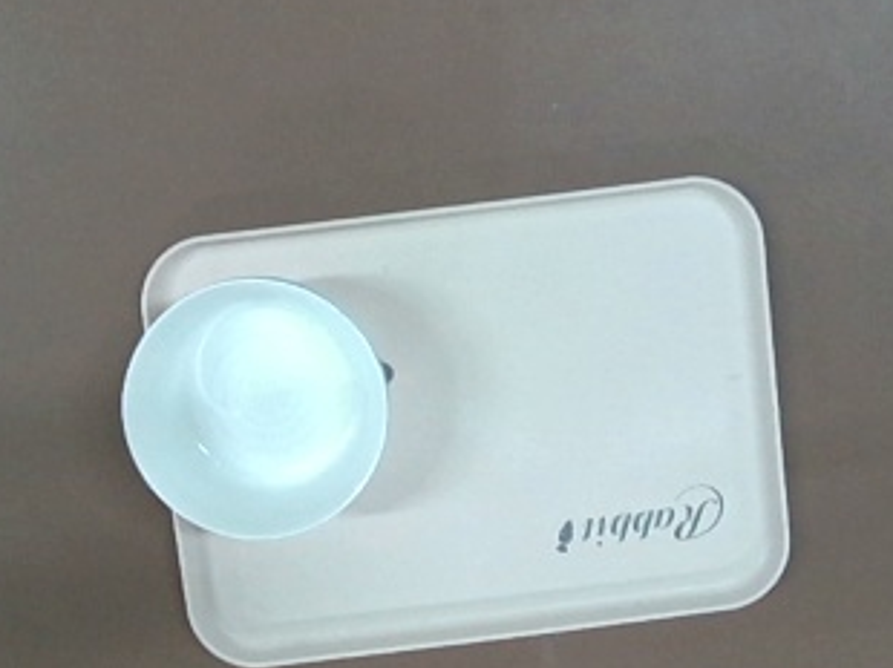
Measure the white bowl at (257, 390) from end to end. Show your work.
True size ≈ 11.9 cm
Edge pixels: (122, 408), (387, 408)
Size in the image = 387 - 122 = 265 px
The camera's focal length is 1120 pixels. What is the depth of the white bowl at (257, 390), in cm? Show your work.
Distance = focal length × true size / size in the image = 1120 × 11.9 / 265 = 50.3 cm
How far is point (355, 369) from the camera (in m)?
0.528
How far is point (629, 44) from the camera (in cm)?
54.4
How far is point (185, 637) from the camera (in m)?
0.572
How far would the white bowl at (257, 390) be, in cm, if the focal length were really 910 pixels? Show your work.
Distance = focal length × true size / size in the image = 910 × 11.9 / 265 = 40.9 cm
